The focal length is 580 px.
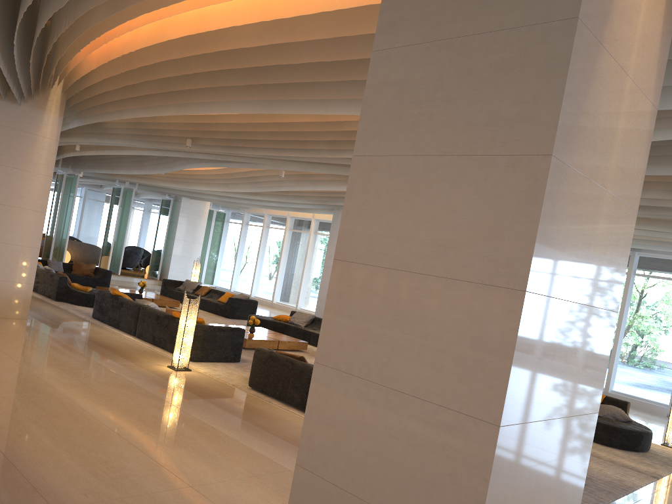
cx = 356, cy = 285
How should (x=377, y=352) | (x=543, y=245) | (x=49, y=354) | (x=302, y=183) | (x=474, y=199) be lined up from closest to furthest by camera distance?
(x=543, y=245)
(x=474, y=199)
(x=377, y=352)
(x=49, y=354)
(x=302, y=183)

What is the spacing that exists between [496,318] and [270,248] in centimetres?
2038

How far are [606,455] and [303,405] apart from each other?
4194 millimetres

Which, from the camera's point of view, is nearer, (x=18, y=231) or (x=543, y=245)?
(x=543, y=245)

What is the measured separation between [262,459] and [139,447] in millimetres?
1073

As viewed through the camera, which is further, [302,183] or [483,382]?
[302,183]

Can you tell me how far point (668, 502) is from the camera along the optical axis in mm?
6315

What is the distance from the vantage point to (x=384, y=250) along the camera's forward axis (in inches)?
126

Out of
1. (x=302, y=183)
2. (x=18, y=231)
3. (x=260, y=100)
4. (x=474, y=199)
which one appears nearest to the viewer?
(x=474, y=199)

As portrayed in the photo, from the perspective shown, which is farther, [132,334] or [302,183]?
[302,183]

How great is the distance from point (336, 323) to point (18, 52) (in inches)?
250

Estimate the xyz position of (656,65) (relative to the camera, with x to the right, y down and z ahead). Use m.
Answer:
(1.76, -1.29, 3.40)

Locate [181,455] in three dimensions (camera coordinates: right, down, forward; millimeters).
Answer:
(-1505, 1465, 5012)

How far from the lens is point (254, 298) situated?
889 inches

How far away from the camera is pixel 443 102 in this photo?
10.0ft

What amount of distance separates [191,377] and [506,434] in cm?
611

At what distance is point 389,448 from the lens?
304cm

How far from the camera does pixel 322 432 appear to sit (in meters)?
3.37

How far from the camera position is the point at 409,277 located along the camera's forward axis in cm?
308

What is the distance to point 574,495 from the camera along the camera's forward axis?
137 inches

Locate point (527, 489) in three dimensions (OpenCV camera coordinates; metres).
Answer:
(0.87, 1.04, 2.96)

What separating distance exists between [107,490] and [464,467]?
2.69 metres

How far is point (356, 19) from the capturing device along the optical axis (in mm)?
5012
